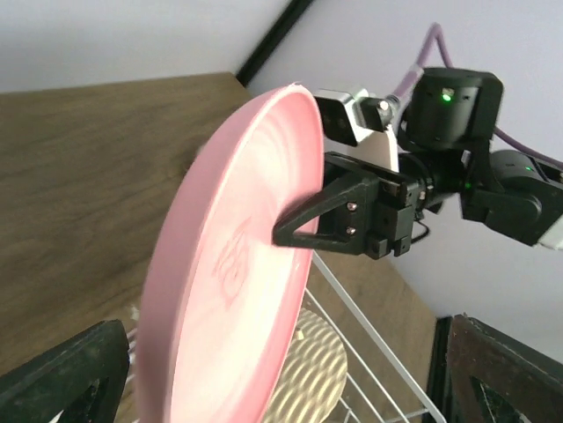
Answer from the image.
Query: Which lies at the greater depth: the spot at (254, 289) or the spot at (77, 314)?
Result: The spot at (77, 314), I'd say.
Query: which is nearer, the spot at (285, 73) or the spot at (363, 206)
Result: Pretty sure it's the spot at (363, 206).
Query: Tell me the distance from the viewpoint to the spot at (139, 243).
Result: Close to 39.2 centimeters.
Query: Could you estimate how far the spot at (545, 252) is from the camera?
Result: I'd estimate 66.5 centimeters.
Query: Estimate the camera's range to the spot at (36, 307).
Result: About 29.7 centimeters from the camera.
